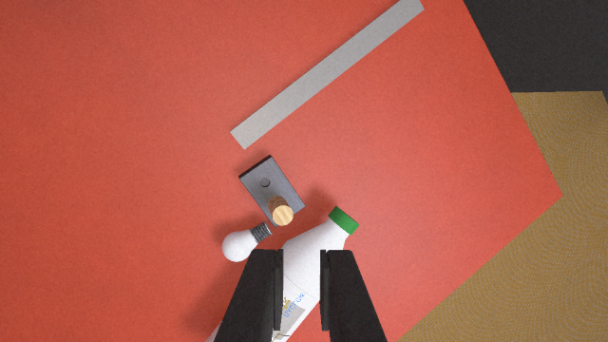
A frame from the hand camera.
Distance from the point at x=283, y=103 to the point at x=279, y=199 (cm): 9.2
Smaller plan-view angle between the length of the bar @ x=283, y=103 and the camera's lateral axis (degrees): 37
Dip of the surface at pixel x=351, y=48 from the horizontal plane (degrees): 0
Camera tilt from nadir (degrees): 18
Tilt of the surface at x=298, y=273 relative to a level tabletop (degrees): 30
